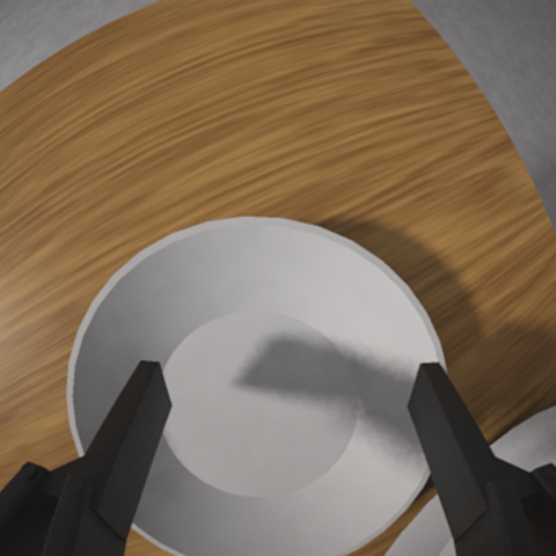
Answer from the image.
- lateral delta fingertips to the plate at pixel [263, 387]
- left by 1.1cm
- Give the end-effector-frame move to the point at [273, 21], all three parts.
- left by 0.9cm, up by 14.6cm, forward by 11.4cm
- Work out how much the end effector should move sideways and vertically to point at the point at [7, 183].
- left by 15.1cm, up by 7.1cm
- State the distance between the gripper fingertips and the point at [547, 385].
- approx. 16.2cm
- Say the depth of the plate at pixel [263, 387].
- approx. 12.9cm
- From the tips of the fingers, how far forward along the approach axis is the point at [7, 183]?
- approx. 5.7cm
